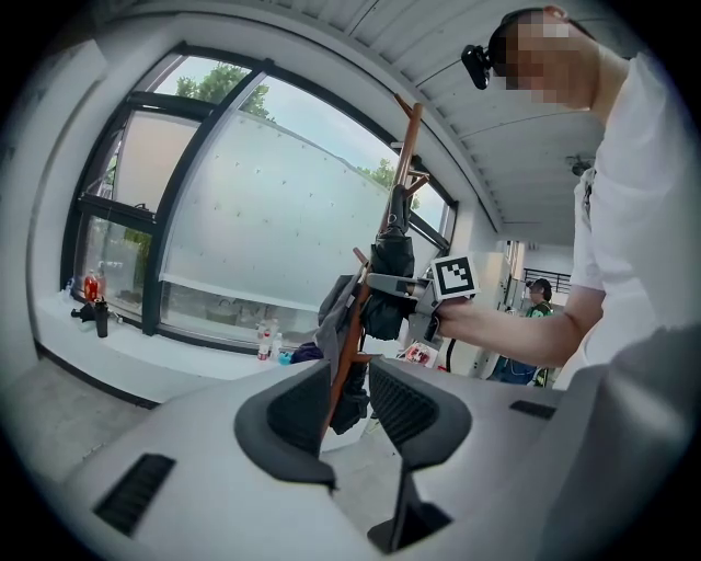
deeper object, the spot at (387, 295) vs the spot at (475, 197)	The spot at (475, 197)
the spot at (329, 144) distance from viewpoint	107.9cm
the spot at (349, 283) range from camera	36.4cm
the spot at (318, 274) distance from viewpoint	122.1cm
